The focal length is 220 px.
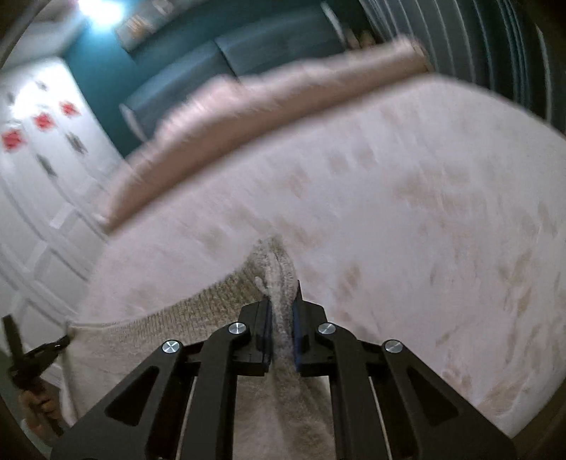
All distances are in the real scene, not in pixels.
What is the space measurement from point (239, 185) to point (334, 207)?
0.886ft

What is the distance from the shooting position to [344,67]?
62.3 centimetres

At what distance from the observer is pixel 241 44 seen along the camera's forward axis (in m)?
1.19

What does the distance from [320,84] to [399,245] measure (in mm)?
665

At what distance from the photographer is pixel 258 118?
0.68 metres

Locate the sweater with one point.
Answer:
(176, 325)

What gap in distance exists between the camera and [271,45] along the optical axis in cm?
121.3

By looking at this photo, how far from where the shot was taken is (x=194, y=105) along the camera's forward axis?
1307 mm

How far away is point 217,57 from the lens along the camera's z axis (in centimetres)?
124.7

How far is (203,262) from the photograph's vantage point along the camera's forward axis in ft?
1.23

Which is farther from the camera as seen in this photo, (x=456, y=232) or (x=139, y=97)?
(x=139, y=97)

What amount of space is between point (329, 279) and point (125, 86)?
2.24m

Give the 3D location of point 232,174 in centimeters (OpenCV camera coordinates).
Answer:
(-13.8, -15.7, 58.9)

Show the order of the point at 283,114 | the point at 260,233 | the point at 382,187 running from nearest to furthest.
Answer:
the point at 382,187 < the point at 260,233 < the point at 283,114

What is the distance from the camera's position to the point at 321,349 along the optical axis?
7.1cm

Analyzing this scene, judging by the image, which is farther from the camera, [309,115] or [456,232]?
[309,115]

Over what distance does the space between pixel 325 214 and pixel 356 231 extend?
0.06 meters

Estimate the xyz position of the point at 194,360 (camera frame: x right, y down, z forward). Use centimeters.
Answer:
(-3.2, 4.8, 6.5)
